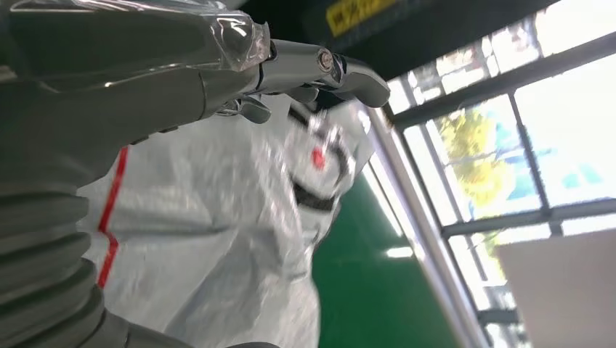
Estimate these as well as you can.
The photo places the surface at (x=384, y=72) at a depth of 26.6 centimeters.
